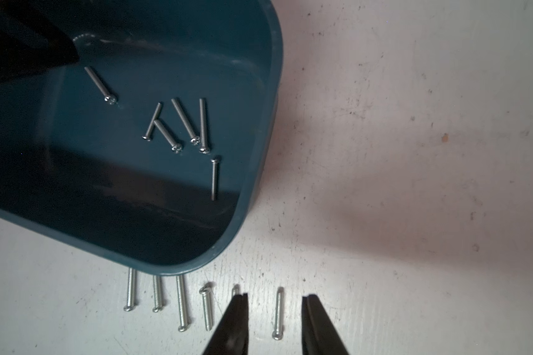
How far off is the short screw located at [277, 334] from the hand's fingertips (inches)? 3.9 in
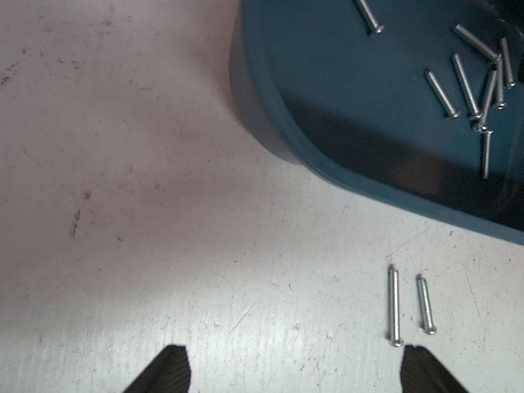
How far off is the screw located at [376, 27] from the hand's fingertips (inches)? 6.3 in
